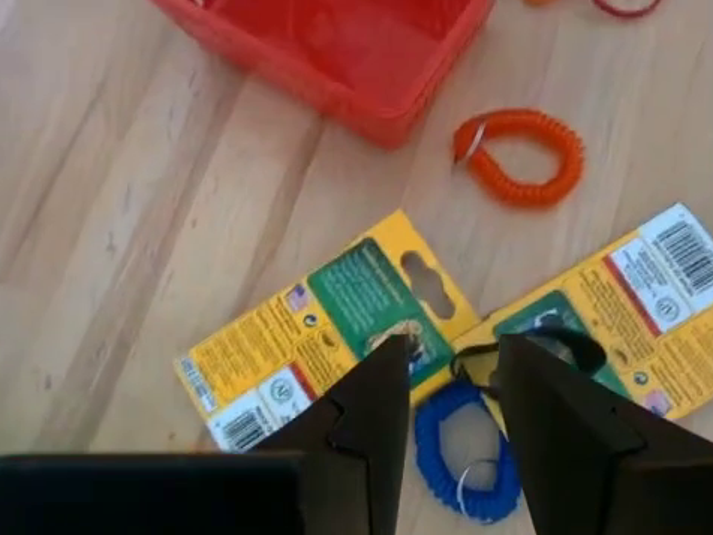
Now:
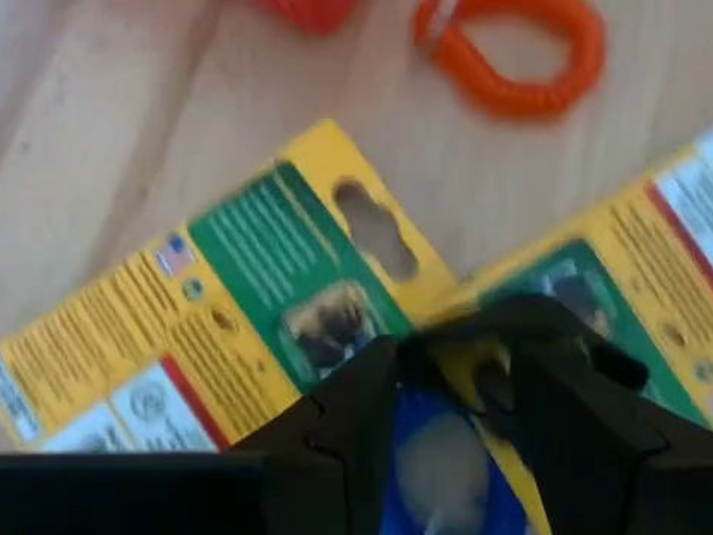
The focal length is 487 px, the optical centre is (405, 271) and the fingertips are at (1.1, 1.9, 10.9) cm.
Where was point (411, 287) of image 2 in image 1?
[450, 322]
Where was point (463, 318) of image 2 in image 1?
[483, 343]
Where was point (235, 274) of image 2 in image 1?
[337, 312]
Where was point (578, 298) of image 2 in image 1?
[557, 330]
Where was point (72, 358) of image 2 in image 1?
[234, 361]
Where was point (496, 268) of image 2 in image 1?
[505, 311]
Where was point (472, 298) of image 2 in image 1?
[488, 331]
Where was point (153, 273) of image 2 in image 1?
[285, 309]
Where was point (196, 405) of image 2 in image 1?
[312, 394]
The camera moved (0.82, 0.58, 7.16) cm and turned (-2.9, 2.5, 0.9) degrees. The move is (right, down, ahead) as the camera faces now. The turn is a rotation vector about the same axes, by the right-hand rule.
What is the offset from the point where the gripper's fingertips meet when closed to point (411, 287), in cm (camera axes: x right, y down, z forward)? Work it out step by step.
Same point in image 1: (450, 322)
Lens distortion: small
With the camera's turn undone = (450, 322) rotated by (2.9, -2.5, -0.9) degrees = (429, 297)
Shift in x = 429 - 411 = 18 px
Pixels from centre = 429 - 405 = 24 px
Depth = (focal length · move right - pixels from centre · move ahead) / shift = (487 · 0.82 - 24 · 7.16) / 18 = (399.34 - 171.84) / 18 = 227.5 / 18 = 12.6 cm
Right of the camera = (x - centre x) · depth / focal length = (411 - 405) · 12.6 / 487 = 0.2 cm
Down from the camera = (y - centre y) · depth / focal length = (287 - 271) · 12.6 / 487 = 0.4 cm
Offset = (right, down, depth) - fingertips = (0.2, 0.4, 12.6) - (1.1, 1.9, 10.9) = (-0.9, -1.5, 1.7) cm
Would closing now pinch that exact spot? no
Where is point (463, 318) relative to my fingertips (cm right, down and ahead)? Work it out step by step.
Same point in image 1: (483, 343)
Lens distortion: small
With the camera's turn undone = (483, 343) rotated by (2.9, -2.5, -0.9) degrees = (462, 317)
Shift in x = 462 - 463 = -1 px, too small to triangulate
Depth ≈ 12.0 cm
Right of the camera = (x - centre x) · depth / focal length = (463 - 405) · 12.0 / 487 = 1.4 cm
Down from the camera = (y - centre y) · depth / focal length = (318 - 271) · 12.0 / 487 = 1.2 cm
Offset = (right, down, depth) - fingertips = (1.4, 1.2, 12.0) - (1.1, 1.9, 10.9) = (0.3, -0.7, 1.1) cm
Would closing now pinch that exact spot? maybe
